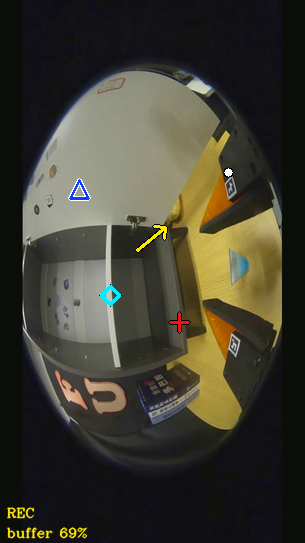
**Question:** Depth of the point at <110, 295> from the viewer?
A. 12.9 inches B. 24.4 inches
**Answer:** A.

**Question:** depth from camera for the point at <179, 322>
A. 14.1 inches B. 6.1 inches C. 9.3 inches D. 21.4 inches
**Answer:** A.

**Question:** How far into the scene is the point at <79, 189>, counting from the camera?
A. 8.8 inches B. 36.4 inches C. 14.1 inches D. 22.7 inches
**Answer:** A.

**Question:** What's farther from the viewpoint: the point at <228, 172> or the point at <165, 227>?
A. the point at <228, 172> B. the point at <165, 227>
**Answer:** B.

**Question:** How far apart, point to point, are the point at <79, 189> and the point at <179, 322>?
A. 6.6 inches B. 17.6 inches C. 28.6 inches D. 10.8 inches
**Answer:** B.

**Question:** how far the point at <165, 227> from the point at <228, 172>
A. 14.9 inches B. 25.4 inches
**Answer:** A.

